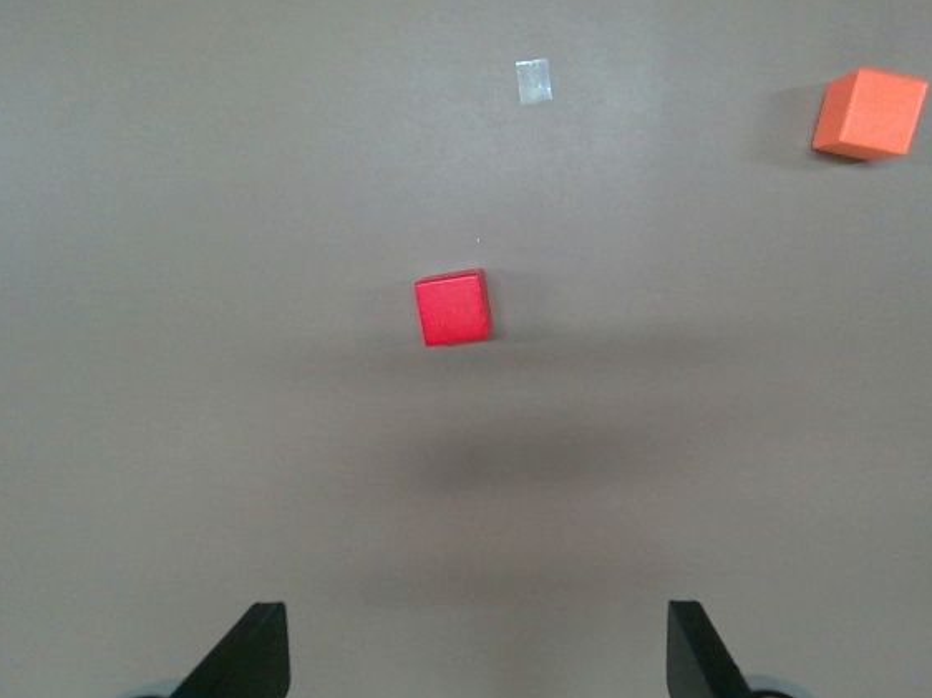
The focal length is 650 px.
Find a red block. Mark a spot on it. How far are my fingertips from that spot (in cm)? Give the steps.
Where the fingertips would meet: pixel (478, 616), depth: about 16.4 cm
Red block: pixel (453, 309), depth: about 47.7 cm
Ahead = object depth - fingertip depth = 47.7 - 16.4 = 31.3 cm
Right of the fingertips: about -3.8 cm
Down from the fingertips: about -11.0 cm
Total distance = sqrt(ahead^2 + right^2 + down^2) = sqrt(31.3^2 + (-3.8)^2 + (-11.0)^2) = 33.4 cm
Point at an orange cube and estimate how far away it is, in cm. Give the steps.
Position in the image: (869, 111)
Edge pixels: (820, 104), (916, 126)
Size in the image = sqrt((916 - 820)^2 + (126 - 104)^2) = 98 px
Physical size: about 6.7 cm
Depth = focal length * physical size / size in the image = 650 * 6.7 / 98 = 44.4 cm
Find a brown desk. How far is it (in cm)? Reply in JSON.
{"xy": [181, 218], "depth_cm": 51.3}
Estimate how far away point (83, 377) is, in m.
0.548
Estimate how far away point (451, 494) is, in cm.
56.8
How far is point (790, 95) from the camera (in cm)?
48.3
